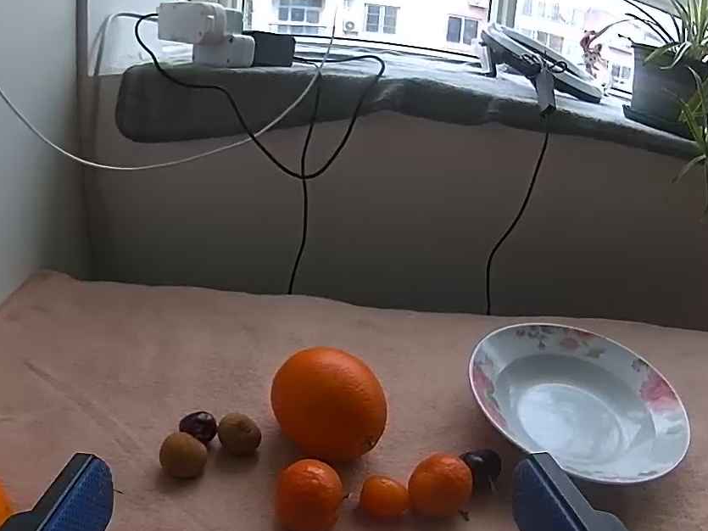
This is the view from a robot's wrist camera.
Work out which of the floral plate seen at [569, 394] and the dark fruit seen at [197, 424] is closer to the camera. dark fruit
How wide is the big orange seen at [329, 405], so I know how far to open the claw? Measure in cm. 7.3
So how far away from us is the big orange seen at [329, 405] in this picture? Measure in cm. 29.3
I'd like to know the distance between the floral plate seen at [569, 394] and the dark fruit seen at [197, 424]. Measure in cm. 28.2
